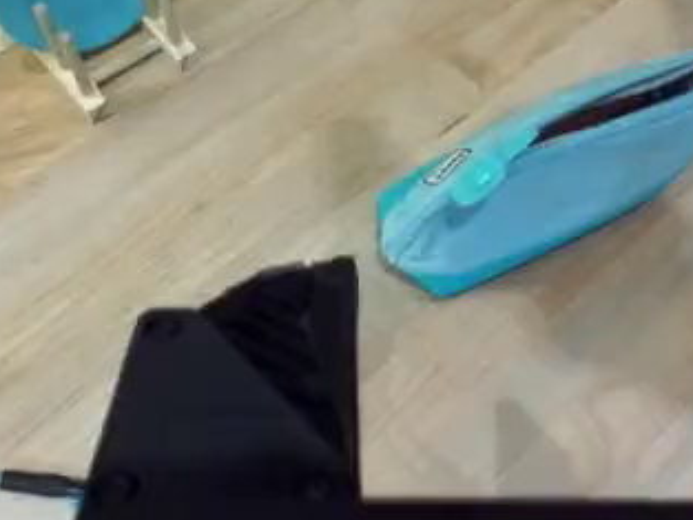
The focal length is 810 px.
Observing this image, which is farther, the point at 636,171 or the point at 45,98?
the point at 45,98

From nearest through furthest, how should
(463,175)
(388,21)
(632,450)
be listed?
1. (463,175)
2. (632,450)
3. (388,21)

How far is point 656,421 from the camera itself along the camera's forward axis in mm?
473

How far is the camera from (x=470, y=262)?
1.510 ft

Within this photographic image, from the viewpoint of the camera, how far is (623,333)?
19.35 inches

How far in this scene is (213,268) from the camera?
1.603 ft

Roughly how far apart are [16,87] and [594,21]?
402 mm

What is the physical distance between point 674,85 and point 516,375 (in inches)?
7.50

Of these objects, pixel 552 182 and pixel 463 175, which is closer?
pixel 463 175

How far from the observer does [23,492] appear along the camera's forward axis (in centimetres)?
43.4

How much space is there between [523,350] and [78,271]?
26.9cm

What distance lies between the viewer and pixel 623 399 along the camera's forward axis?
1.565 ft

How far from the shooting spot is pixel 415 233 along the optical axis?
446 millimetres

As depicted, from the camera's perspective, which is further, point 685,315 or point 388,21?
point 388,21

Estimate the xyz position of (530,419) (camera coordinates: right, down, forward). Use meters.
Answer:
(0.106, 0.092, 0.469)

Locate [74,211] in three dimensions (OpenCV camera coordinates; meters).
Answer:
(-0.166, -0.030, 0.495)

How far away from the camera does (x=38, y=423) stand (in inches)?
17.73

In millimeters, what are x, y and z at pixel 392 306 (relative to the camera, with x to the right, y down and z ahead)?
(28, 28, 487)

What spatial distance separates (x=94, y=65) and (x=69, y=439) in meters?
0.240

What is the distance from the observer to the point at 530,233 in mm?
462

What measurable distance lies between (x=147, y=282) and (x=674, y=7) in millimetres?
424

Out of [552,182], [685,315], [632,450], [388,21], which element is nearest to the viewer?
[552,182]

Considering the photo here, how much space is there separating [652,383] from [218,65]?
1.125ft
